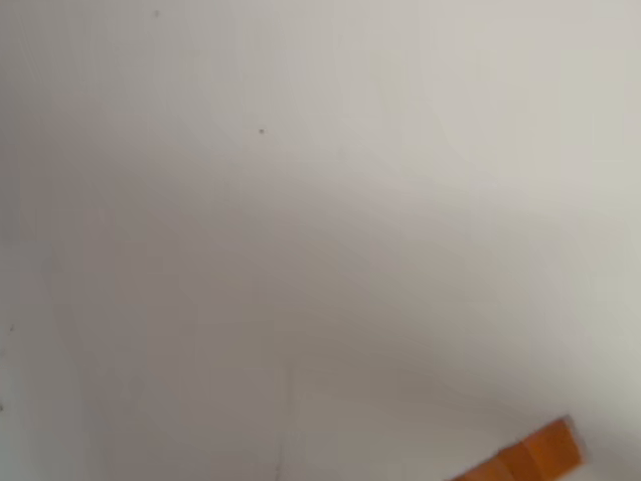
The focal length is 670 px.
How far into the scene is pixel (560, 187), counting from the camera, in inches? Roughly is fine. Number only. 4
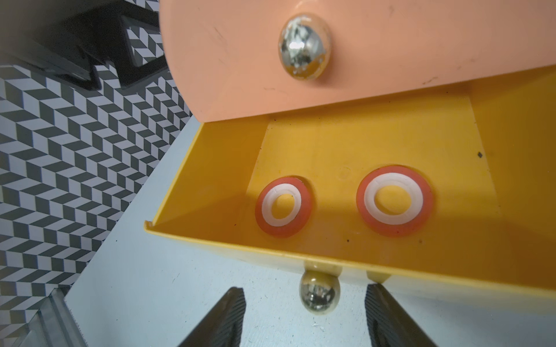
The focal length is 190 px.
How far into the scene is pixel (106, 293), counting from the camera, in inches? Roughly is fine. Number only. 14
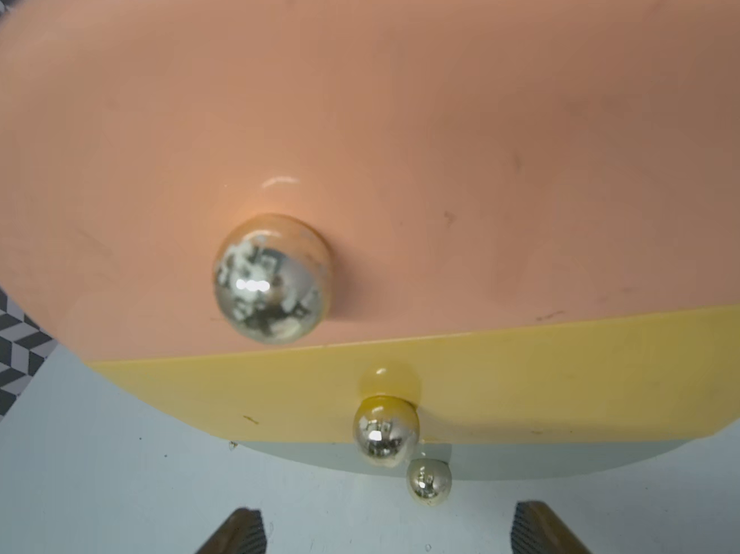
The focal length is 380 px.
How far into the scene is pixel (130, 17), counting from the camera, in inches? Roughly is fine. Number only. 2
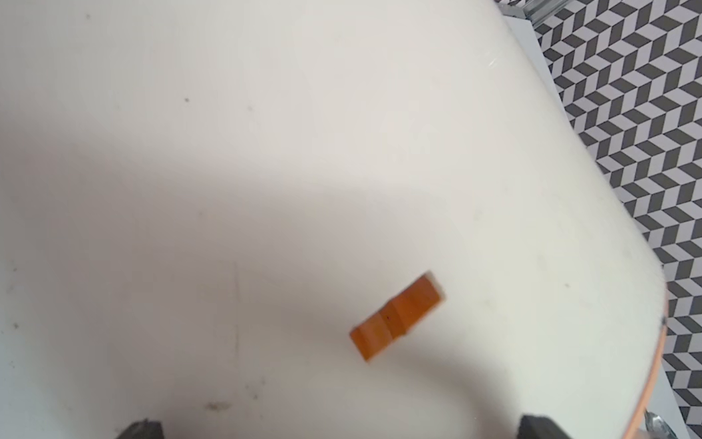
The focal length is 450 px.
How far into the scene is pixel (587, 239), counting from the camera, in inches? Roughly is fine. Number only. 5
